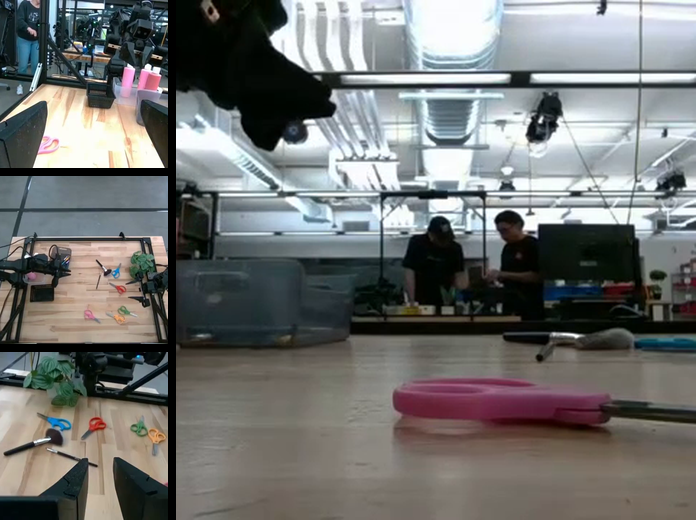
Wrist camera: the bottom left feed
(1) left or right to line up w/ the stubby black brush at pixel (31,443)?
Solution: Confirmed: left.
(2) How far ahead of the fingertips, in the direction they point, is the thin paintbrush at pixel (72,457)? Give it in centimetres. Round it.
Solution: Around 24cm forward.
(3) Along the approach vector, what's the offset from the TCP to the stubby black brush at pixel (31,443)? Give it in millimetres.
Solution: Roughly 256mm.
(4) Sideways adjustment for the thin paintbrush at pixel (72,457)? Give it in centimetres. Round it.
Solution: 5cm left, roughly.
